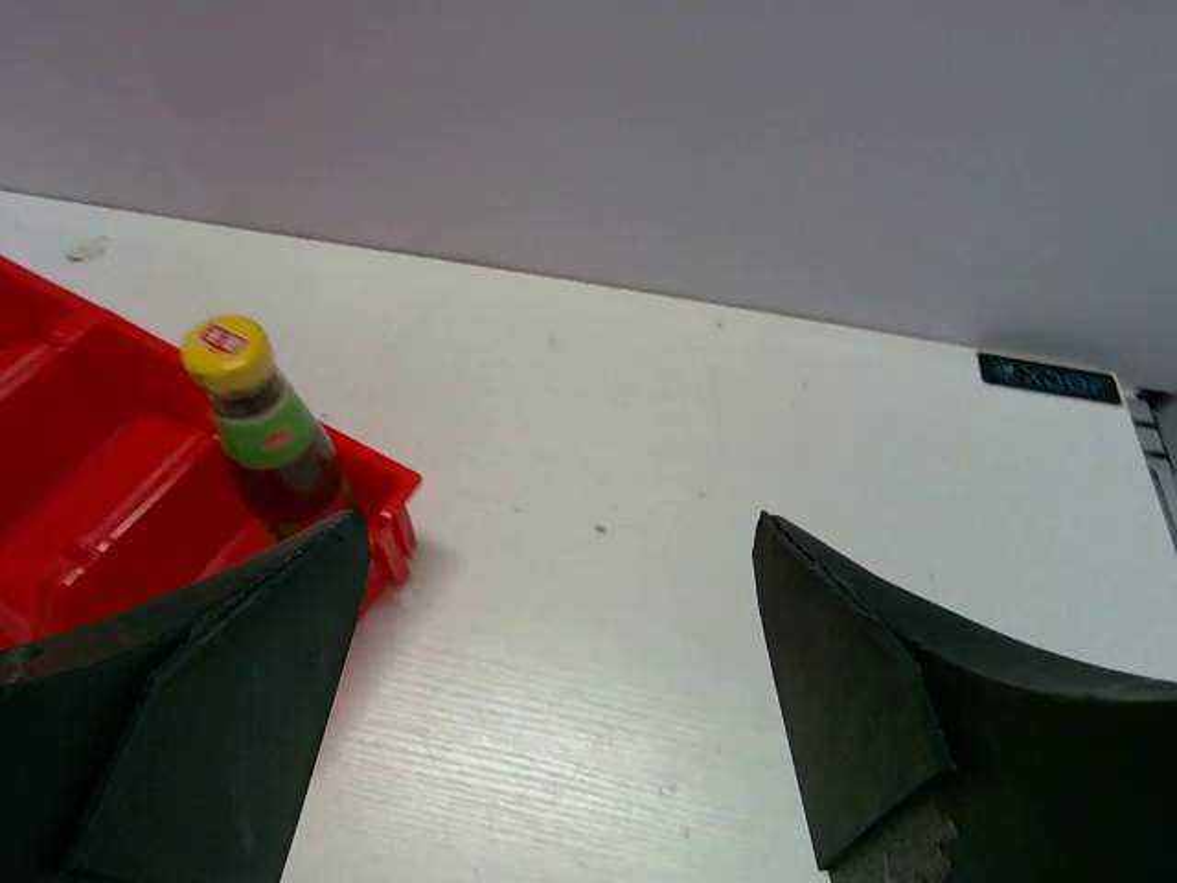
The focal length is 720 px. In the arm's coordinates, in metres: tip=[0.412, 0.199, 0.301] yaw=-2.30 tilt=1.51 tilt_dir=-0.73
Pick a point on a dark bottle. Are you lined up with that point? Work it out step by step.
Dark bottle: at (287, 470)
Spot straight below the gripper: (551, 797)
Gap right in the image ≈ -0.129 m
Gap up in the image ≈ 0.116 m
Image right, in the arm's axes = (cos(yaw), sin(yaw)) = (cos(-2.30), sin(-2.30)) = (-0.666, -0.746)
Image up, in the arm's axes = (-sin(yaw), cos(yaw)) = (0.746, -0.666)
Move = gap right × image right + gap up × image up = -0.129 × (-0.666, -0.746) + 0.116 × (0.746, -0.666) = (0.172, 0.019) m
Target = tip + move = (0.412, 0.199) + (0.172, 0.019) = (0.584, 0.218) m
Length of the move = √(0.172² + 0.019²) = 0.173 m
Lined up (within 0.02 m)? 0.173 ≥ 0.02, so no
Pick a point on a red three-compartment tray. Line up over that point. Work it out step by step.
Red three-compartment tray: at (120, 506)
Spot straight below the gripper: (551, 797)
Gap right in the image ≈ -0.229 m
Gap up in the image ≈ 0.118 m
Image right, in the arm's axes = (cos(yaw), sin(yaw)) = (cos(-2.30), sin(-2.30)) = (-0.666, -0.746)
Image up, in the arm's axes = (-sin(yaw), cos(yaw)) = (0.746, -0.666)
Move = gap right × image right + gap up × image up = -0.229 × (-0.666, -0.746) + 0.118 × (0.746, -0.666) = (0.241, 0.092) m
Target = tip + move = (0.412, 0.199) + (0.241, 0.092) = (0.653, 0.291) m
Length of the move = √(0.241² + 0.092²) = 0.258 m
Lined up already (within 0.02 m)? 0.258 ≥ 0.02, so no
